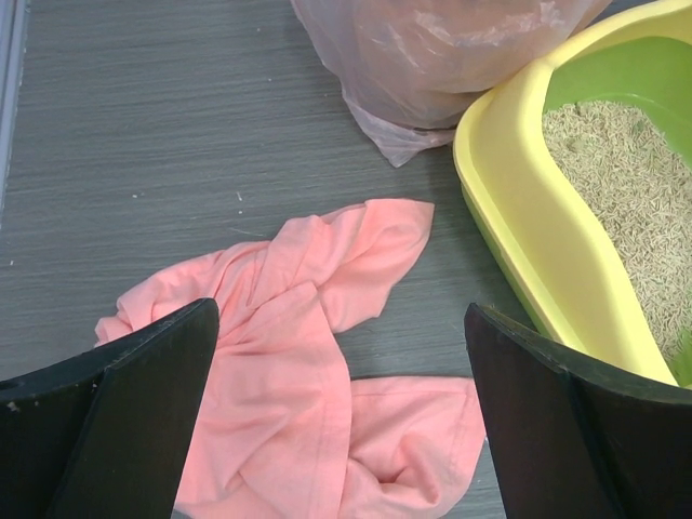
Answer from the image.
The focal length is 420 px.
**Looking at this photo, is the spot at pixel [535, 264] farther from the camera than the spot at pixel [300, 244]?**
No

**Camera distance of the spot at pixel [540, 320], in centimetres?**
Around 33.9cm

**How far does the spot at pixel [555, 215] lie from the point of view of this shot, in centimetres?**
Around 28.6cm

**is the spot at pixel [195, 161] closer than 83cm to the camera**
Yes

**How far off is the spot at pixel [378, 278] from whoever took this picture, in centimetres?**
Around 39.8cm

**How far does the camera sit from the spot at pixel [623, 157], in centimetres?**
Around 43.8cm

